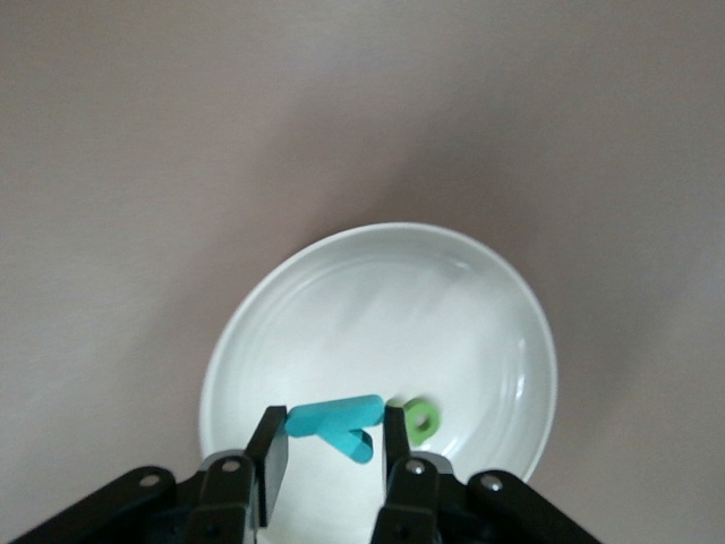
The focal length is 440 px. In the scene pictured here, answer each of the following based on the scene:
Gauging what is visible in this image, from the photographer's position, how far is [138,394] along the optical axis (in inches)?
8.98

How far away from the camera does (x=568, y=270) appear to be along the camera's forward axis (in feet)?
0.91

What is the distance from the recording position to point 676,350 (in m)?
0.31

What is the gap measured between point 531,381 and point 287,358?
14.7 cm

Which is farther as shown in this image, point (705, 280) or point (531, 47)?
point (705, 280)

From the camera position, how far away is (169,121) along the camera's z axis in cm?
21.6

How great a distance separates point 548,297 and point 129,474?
0.25m

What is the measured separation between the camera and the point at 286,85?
0.742 ft

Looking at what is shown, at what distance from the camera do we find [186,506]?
108mm

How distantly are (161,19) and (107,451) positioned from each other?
0.22 metres

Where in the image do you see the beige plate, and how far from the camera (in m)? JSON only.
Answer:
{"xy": [453, 306], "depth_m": 0.254}

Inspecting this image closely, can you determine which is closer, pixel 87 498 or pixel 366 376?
pixel 87 498

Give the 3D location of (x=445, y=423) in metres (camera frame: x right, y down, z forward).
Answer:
(0.049, 0.091, 0.266)

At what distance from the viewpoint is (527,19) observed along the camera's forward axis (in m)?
0.25

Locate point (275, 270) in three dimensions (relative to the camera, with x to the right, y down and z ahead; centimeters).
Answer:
(-4.3, -0.2, 21.2)

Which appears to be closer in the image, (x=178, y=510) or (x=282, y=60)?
(x=178, y=510)

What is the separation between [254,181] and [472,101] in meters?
0.13

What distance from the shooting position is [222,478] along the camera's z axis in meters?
0.11
